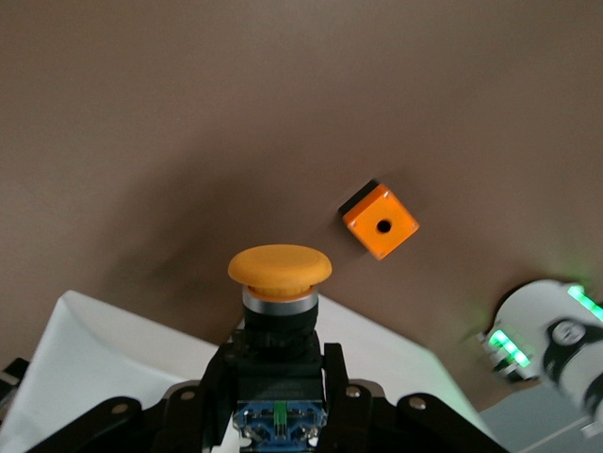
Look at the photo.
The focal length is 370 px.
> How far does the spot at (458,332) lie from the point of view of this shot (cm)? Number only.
67.0
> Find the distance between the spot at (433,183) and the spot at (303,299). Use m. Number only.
0.472
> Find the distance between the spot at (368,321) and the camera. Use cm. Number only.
62.5
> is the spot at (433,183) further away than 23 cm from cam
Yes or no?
Yes
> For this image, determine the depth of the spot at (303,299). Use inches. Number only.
5.1
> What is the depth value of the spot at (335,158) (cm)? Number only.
51.5
